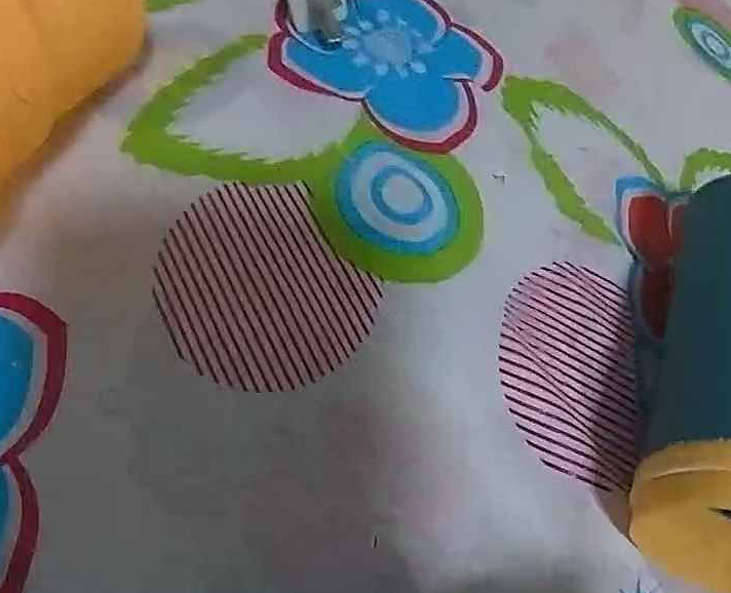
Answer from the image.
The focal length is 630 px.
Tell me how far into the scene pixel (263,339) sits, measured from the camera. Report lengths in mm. 143 mm
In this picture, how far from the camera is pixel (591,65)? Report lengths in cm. 22.7 cm
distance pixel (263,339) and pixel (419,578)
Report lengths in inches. 2.5 in
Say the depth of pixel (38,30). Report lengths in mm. 115 mm
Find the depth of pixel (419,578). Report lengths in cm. 12.7 cm
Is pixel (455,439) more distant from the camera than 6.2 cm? yes
